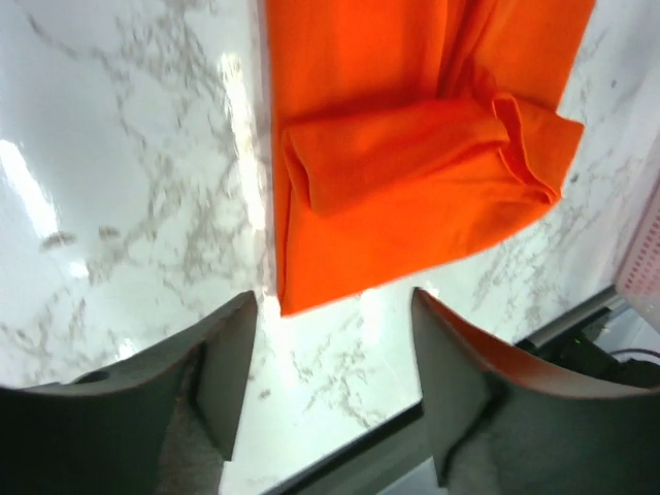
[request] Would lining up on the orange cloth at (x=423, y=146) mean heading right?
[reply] yes
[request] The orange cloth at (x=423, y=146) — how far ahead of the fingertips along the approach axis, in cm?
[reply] Something like 8.4 centimeters.
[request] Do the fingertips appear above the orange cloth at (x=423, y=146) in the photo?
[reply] No.
